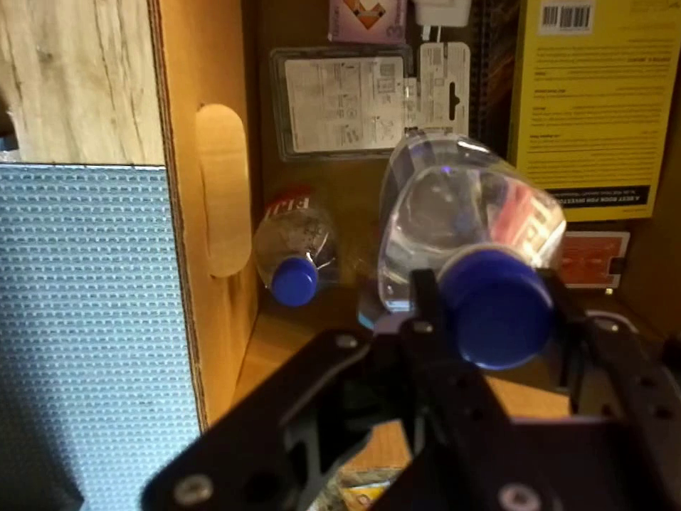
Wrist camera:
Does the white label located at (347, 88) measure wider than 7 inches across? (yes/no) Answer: no
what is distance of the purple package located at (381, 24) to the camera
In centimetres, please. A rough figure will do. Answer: roughly 39 centimetres
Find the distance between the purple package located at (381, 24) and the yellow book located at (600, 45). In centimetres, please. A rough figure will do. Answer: roughly 18 centimetres
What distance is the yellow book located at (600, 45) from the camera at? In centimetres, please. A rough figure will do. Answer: roughly 43 centimetres
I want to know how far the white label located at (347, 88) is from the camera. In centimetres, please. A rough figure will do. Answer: roughly 43 centimetres
